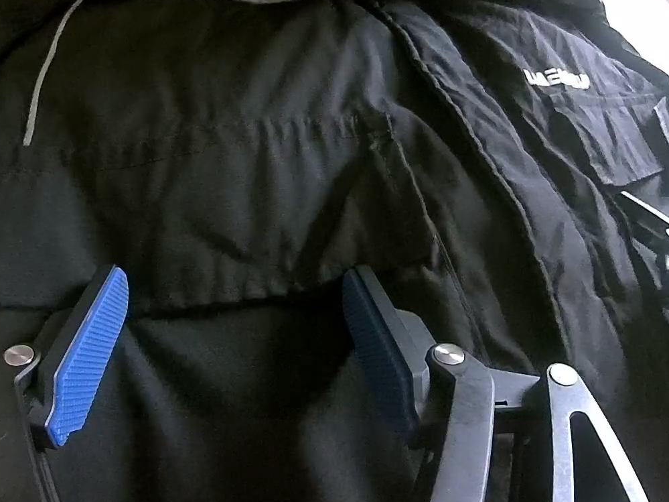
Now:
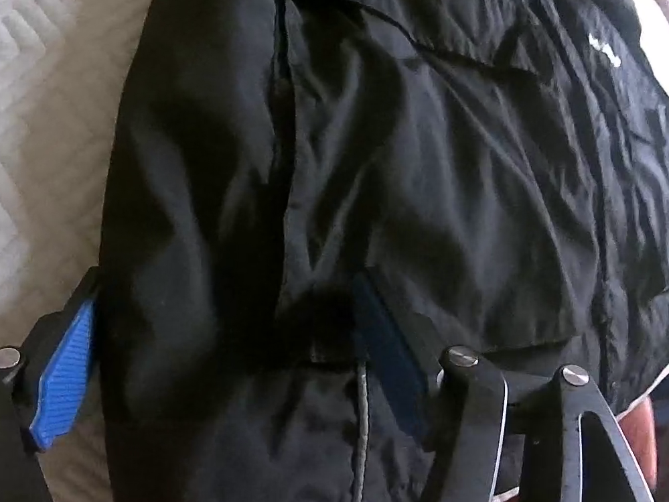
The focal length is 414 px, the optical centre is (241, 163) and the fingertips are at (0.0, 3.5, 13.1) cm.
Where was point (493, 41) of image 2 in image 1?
[290, 232]
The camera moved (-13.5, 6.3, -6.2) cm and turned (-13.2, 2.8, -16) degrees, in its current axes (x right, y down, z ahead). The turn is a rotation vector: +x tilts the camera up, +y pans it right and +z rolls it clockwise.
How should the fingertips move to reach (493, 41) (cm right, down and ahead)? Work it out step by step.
In image 1: (290, 232)
Lens distortion: too large to triangulate
Depth ≈ 19.1 cm
Right of the camera ≈ 14.0 cm
Down from the camera ≈ -6.8 cm
From the fingertips = (right, down, depth) - fingertips = (14.0, -6.8, 19.1) - (0.0, 3.5, 13.1) = (14.0, -10.3, 6.0) cm
If I closed now, would that point be between the fingertips? no
